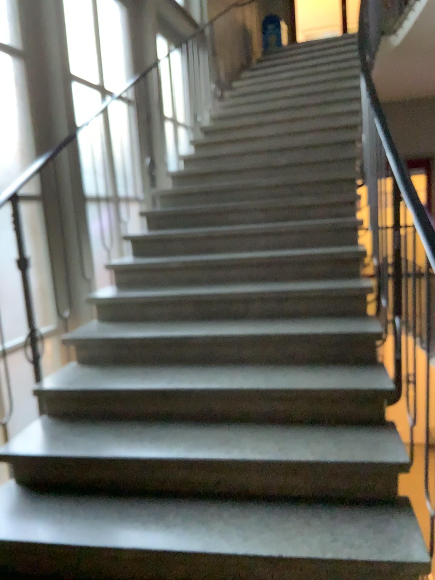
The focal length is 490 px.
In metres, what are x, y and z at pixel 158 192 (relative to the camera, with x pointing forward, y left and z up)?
(4.15, 0.49, 0.77)

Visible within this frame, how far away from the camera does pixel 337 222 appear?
313 centimetres

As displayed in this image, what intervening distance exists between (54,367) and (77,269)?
0.66 meters

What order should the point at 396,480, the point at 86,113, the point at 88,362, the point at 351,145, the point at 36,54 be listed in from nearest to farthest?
the point at 396,480
the point at 88,362
the point at 36,54
the point at 86,113
the point at 351,145

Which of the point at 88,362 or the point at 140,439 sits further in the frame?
the point at 88,362

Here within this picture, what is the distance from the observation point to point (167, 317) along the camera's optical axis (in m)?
2.75

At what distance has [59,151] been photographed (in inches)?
123

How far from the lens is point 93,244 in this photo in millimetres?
3285

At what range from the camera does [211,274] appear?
2.99 meters

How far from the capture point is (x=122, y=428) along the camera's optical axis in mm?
2145

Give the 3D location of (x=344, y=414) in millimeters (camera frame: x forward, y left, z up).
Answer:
(2045, -530, -543)

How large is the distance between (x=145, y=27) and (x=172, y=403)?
12.3ft

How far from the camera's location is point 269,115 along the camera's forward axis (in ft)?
16.2

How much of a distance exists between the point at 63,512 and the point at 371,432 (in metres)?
1.21

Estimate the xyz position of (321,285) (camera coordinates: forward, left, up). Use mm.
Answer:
(2709, -578, -10)

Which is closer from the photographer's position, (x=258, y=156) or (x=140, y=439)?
(x=140, y=439)

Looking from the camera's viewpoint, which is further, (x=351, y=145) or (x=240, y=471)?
(x=351, y=145)

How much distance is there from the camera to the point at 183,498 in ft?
6.08

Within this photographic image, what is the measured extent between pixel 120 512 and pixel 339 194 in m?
2.40

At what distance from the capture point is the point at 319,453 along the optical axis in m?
1.81

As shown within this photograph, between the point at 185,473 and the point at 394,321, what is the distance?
1033 millimetres

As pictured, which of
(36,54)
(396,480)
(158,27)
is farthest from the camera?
(158,27)

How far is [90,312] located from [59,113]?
4.34 feet
